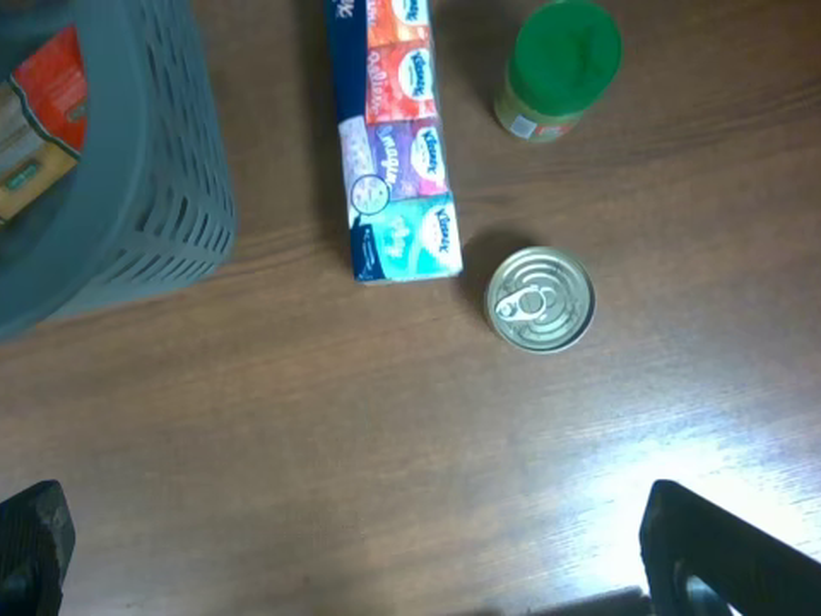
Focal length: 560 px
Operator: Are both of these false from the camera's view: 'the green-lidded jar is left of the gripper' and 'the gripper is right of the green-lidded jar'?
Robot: yes
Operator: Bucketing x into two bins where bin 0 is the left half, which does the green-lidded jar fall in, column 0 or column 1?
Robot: column 1
